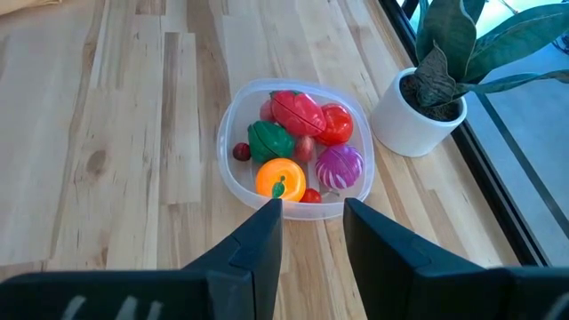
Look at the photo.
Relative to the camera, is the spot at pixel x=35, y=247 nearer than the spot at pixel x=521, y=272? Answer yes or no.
no
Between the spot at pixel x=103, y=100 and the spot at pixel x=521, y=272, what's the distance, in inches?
16.5 in
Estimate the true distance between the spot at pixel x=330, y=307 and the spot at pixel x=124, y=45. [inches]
16.9 in
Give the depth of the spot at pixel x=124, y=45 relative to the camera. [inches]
16.0 in
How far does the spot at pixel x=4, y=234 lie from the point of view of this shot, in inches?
10.5 in
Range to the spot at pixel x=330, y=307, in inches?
11.2 in
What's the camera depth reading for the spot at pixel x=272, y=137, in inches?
12.5 in
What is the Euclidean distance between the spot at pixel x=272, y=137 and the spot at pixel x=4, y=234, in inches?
10.6 in
